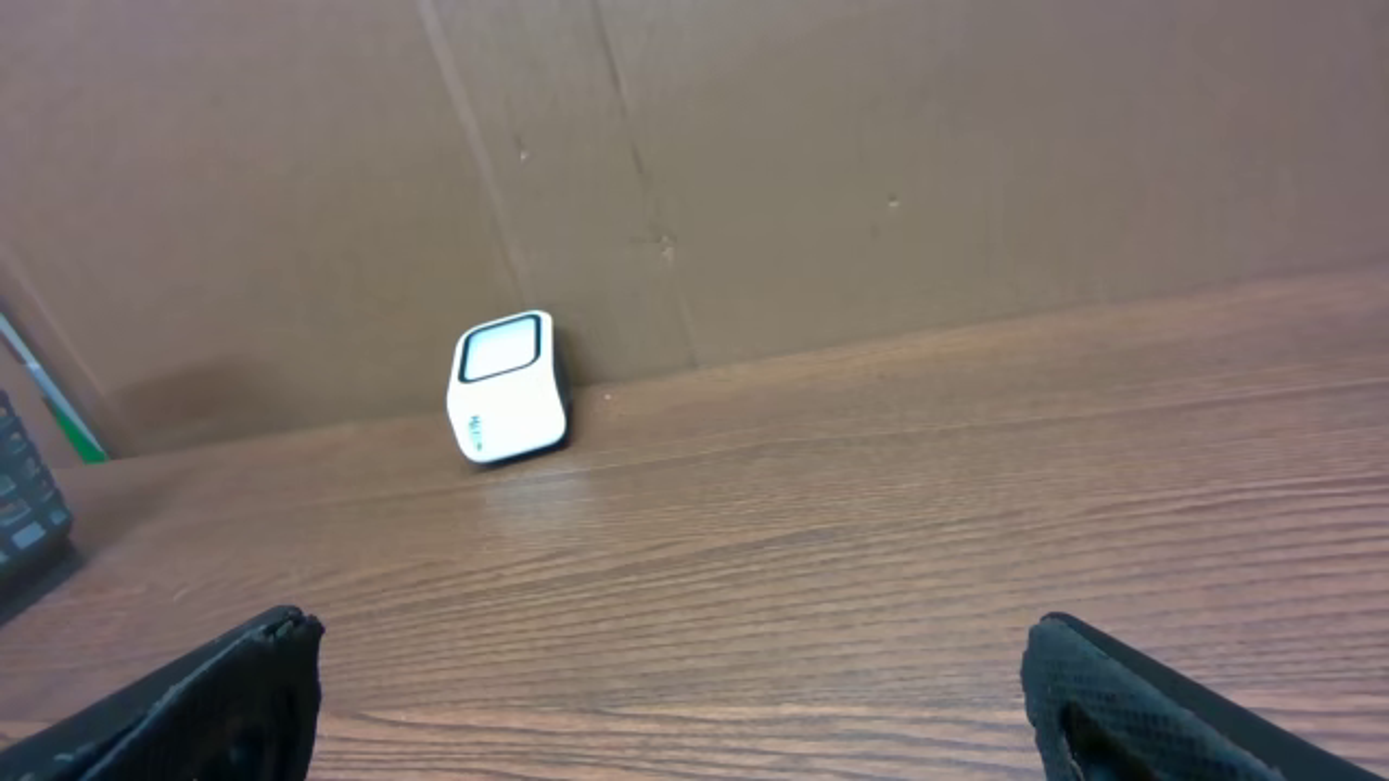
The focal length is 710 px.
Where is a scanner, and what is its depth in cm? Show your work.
Location: (504, 391)
Edges: (445, 402), (561, 375)
Size in the image = √((561 − 445)² + (402 − 375)²) = 119 px
Physical size ≈ 9.4 cm
Distance from the camera = focal length × physical size ÷ size in the image = 710 × 9.4 ÷ 119 = 56.1 cm
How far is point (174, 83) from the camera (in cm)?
64.0
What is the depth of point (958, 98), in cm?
51.8
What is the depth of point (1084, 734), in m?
0.081
